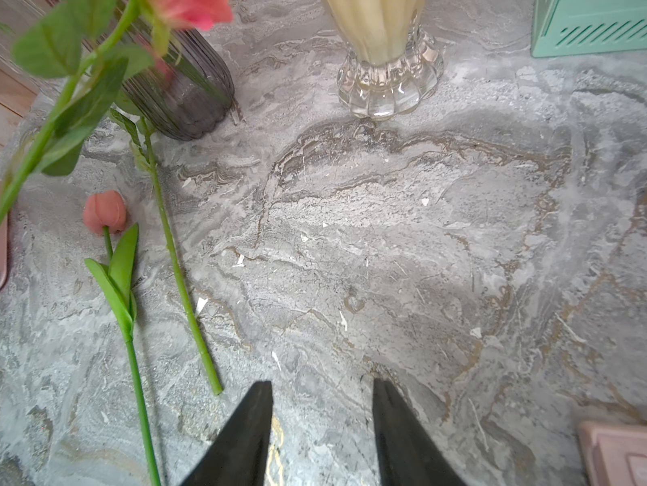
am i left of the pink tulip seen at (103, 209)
No.
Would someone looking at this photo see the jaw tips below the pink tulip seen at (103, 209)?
Yes.
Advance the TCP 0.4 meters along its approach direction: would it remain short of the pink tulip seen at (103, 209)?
No.
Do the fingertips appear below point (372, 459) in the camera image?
No.
